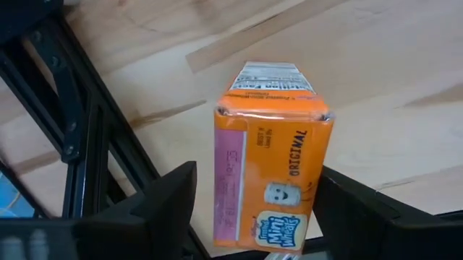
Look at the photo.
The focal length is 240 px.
[INFO] wrist image vertical delta from the tool axis to the orange cereal box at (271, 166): Up by 12 millimeters.
[INFO] the orange cereal box left-right offset from the fingertips: Right by 5 millimeters.
